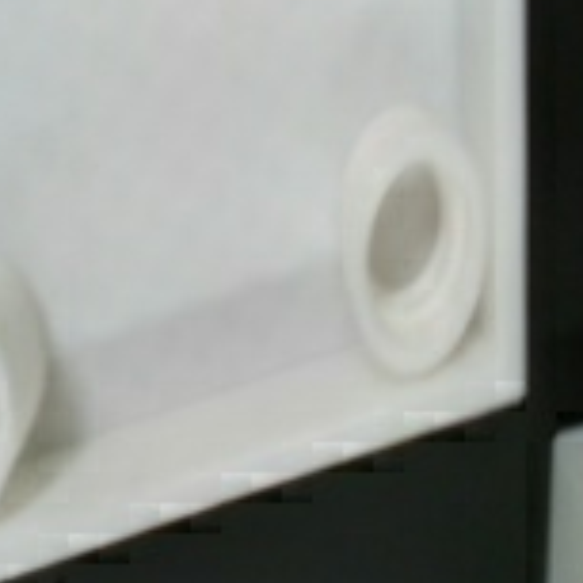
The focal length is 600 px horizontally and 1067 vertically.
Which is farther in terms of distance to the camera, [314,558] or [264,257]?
[314,558]

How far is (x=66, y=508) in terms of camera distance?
0.490 ft

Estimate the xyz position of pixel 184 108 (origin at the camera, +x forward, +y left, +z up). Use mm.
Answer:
(159, 28, 27)

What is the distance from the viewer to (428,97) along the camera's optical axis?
162mm

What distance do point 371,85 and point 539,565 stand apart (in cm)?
10.7

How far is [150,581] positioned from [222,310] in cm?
5.4

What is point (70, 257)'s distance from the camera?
163mm

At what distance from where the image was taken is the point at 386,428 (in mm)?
150

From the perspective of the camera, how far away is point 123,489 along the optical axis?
5.97 inches

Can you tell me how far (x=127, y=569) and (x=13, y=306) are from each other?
2.17 inches

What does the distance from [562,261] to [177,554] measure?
4.95 inches

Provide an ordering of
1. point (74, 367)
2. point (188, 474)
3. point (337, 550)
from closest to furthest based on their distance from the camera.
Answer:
point (188, 474) < point (74, 367) < point (337, 550)

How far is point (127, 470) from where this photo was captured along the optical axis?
157mm

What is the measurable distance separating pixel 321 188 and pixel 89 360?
0.231ft

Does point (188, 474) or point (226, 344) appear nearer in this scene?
point (188, 474)

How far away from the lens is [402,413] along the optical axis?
149 mm

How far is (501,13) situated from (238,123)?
0.219 feet

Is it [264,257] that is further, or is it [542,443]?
[542,443]

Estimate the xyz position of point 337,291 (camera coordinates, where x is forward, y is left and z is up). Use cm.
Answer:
(17.0, -1.3, 0.0)

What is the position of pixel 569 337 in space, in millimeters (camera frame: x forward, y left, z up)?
(185, -85, -8)

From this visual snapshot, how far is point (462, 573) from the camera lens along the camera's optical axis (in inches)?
7.68

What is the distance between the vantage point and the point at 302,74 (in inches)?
6.29

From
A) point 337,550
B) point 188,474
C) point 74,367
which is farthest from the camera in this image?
point 337,550
